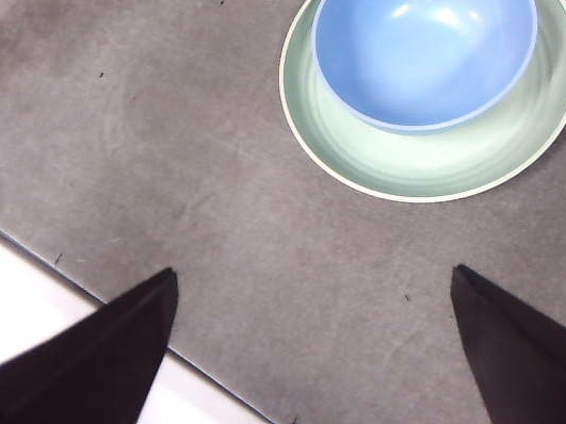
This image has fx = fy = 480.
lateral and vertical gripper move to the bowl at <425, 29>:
right: 84 millimetres / up: 37 millimetres
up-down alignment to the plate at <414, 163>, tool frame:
down: 46 millimetres
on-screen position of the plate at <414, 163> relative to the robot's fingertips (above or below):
above
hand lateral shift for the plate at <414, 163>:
right: 69 millimetres
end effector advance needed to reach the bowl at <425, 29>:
274 millimetres
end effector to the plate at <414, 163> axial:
207 millimetres
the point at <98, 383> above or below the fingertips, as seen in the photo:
below
